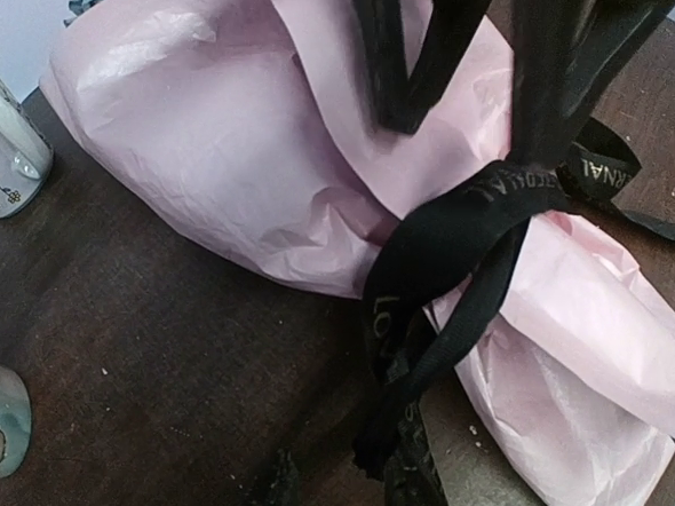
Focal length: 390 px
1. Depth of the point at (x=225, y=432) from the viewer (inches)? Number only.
6.4
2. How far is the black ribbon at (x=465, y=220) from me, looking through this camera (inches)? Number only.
4.1
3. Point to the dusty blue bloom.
Dusty blue bloom not found
